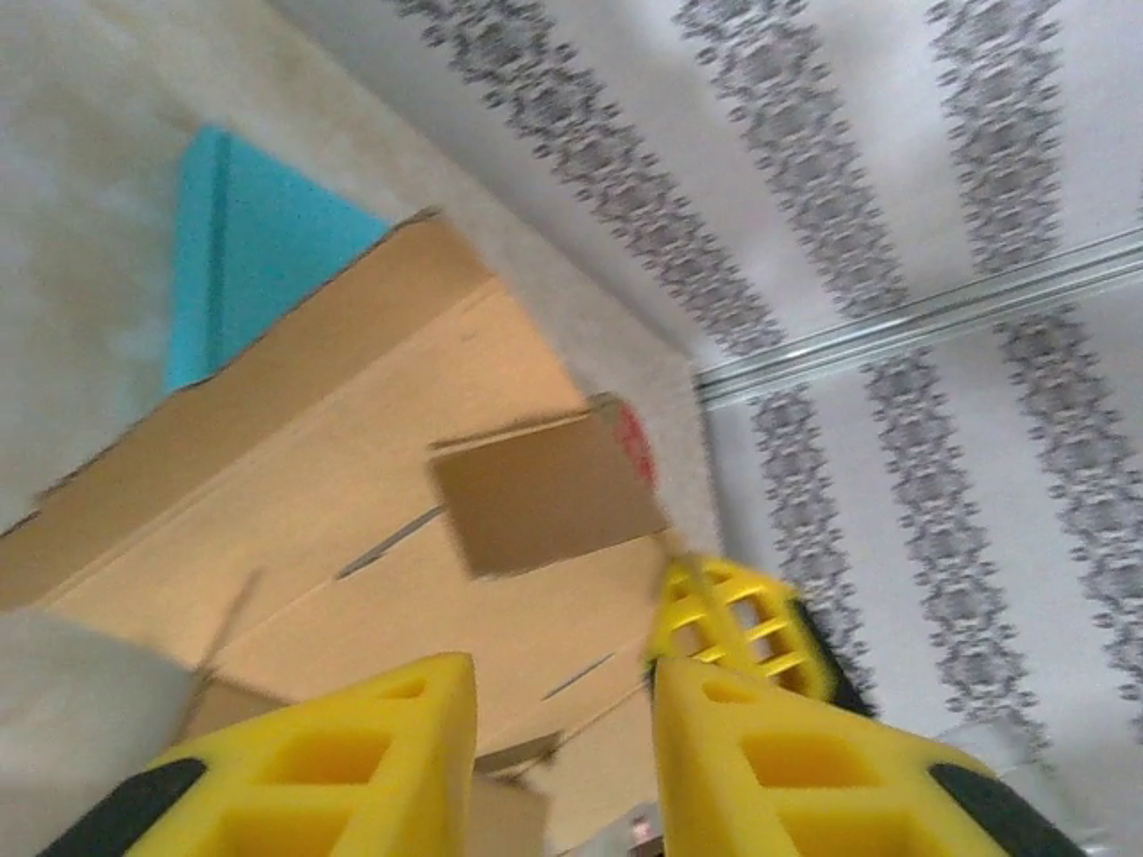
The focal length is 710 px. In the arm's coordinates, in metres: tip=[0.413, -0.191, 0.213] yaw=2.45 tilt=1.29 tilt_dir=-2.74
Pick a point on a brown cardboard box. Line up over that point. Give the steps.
Brown cardboard box: at (283, 465)
Going straight down, the gripper lands: left of the image
Error right in the image ≈ 0.012 m
Error up in the image ≈ 0.068 m
Image right, in the arm's axes = (cos(yaw), sin(yaw)) = (cos(2.45), sin(2.45)) = (-0.770, 0.638)
Image up, in the arm's axes = (-sin(yaw), cos(yaw)) = (-0.638, -0.770)
Move = error right × image right + error up × image up = 0.012 × (-0.770, 0.638) + 0.068 × (-0.638, -0.770) = (-0.053, -0.045) m
Target = tip + move = (0.413, -0.191) + (-0.053, -0.045) = (0.360, -0.236) m
Length of the move = √((-0.053)² + (-0.045)²) = 0.070 m
Lined up to begin with (within 0.02 m)? 0.070 ≥ 0.02, so no
